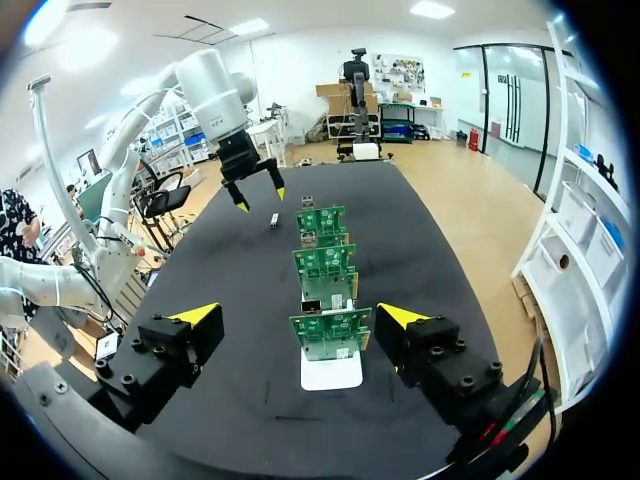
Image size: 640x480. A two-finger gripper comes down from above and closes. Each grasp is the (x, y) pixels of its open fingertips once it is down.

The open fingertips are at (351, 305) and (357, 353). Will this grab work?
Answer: Yes

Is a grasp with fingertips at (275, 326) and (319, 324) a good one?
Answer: No

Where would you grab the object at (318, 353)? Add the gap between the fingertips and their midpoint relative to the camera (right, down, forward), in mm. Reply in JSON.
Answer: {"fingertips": [[285, 322], [378, 324]], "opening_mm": 82, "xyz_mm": [21, 79, 169]}

